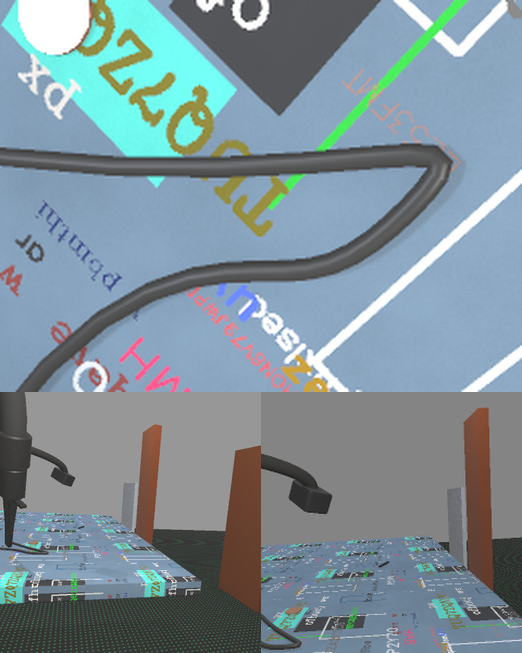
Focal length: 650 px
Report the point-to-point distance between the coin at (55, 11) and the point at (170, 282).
I get 8.4 cm.
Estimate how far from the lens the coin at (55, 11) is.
18.5 cm.
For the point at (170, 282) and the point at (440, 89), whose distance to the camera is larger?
My answer is the point at (170, 282).
